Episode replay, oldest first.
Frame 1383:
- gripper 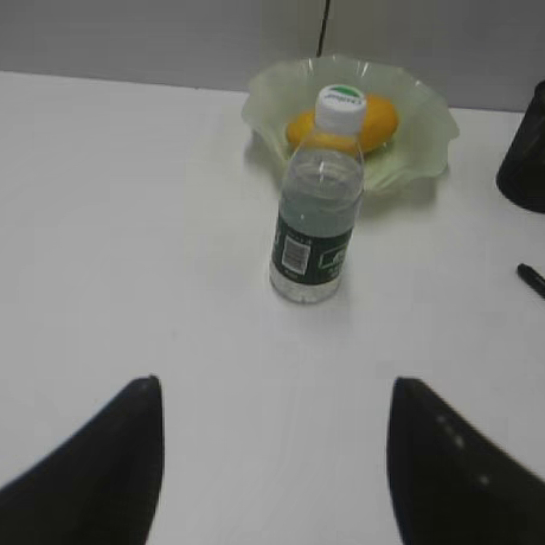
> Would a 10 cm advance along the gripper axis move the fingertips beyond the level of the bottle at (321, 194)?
no
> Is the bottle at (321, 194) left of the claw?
no
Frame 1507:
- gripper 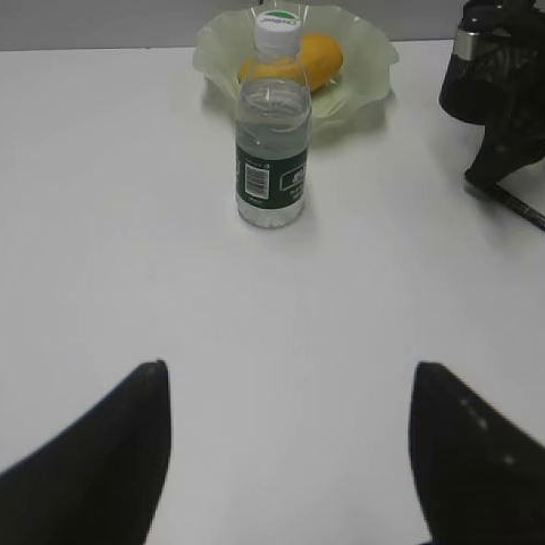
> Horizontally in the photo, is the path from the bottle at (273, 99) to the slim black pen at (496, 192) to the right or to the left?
right
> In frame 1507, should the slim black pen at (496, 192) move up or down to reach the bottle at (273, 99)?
up
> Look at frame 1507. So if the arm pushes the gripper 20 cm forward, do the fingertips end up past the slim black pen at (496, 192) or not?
no
